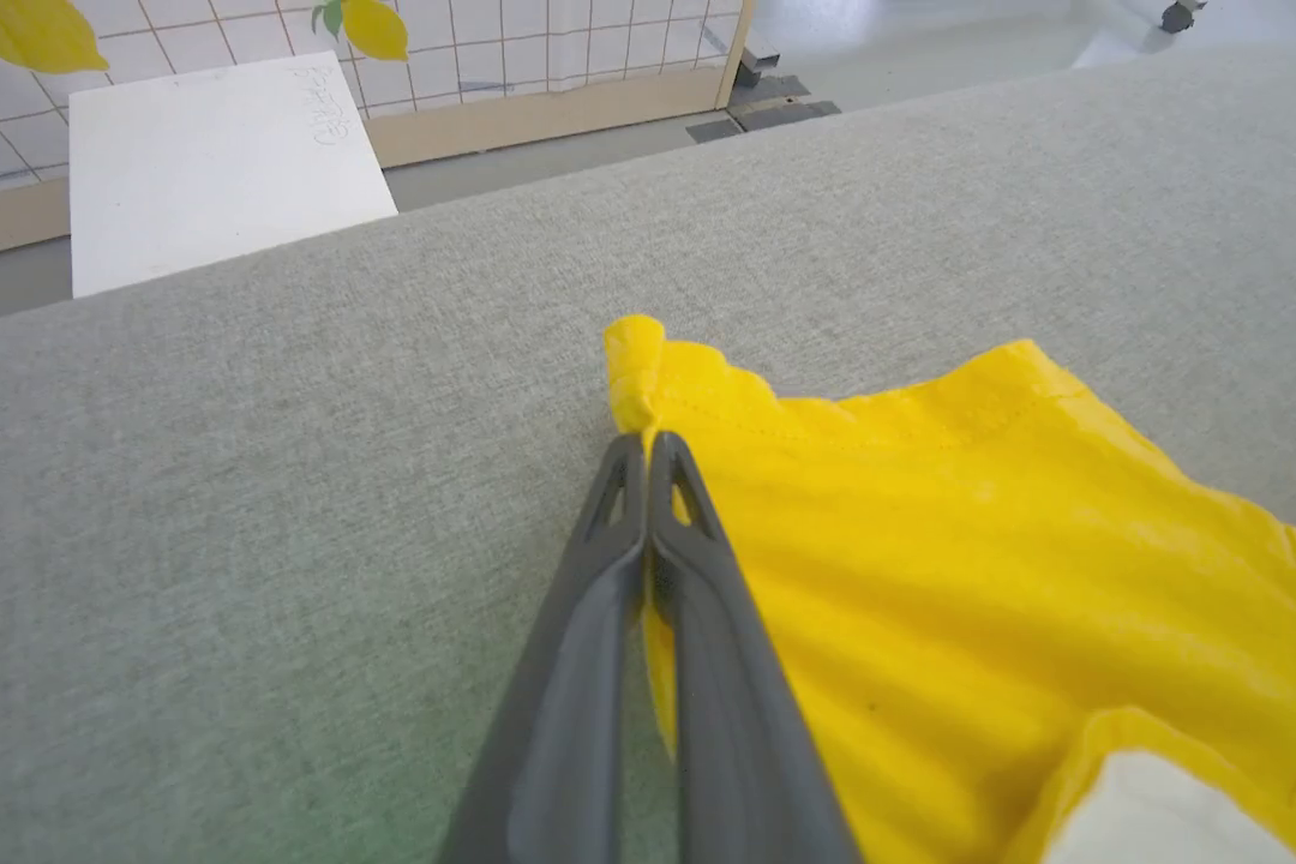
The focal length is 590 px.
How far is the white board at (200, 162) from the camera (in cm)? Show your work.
Physical span ≈ 22.0 cm
Edge pixels: (70, 197), (362, 121)
Apparent span = √((362 - 70)² + (197 - 121)²) = 302 px
Depth = focal length · physical span / apparent span = 590 · 22.0 / 302 = 43.0 cm
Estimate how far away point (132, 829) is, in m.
0.079
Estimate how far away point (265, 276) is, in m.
0.137
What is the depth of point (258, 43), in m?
0.496
